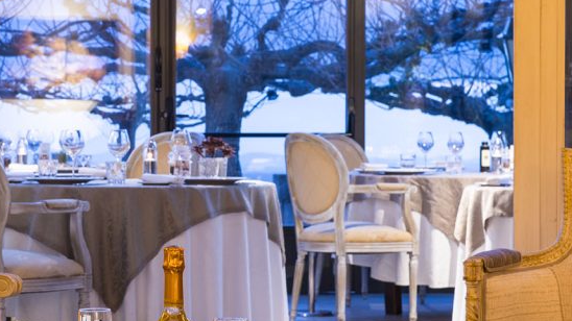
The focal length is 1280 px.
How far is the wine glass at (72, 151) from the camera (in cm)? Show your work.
Opposite edges: (62, 133), (77, 170)
Physical span ≈ 18.4 cm
Span in the image = √((77 − 62)² + (170 − 133)²) = 40 px
Distance = focal length × physical span / span in the image = 1280 × 18.4 / 40 = 588.8 cm
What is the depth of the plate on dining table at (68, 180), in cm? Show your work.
Opposite edges: (32, 178), (96, 180)
Physical span ≈ 26.7 cm
Span in the image = √((96 − 32)² + (180 − 178)²) = 64 px
Distance = focal length × physical span / span in the image = 1280 × 26.7 / 64 = 534.0 cm
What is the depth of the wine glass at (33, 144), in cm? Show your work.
Opposite edges: (32, 129), (35, 164)
Physical span ≈ 23.2 cm
Span in the image = √((35 − 32)² + (164 − 129)²) = 35 px
Distance = focal length × physical span / span in the image = 1280 × 23.2 / 35 = 848.5 cm
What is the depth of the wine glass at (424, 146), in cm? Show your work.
Opposite edges: (425, 131), (425, 166)
Physical span ≈ 22.2 cm
Span in the image = 166 − 131 = 35 px
Distance = focal length × physical span / span in the image = 1280 × 22.2 / 35 = 811.9 cm
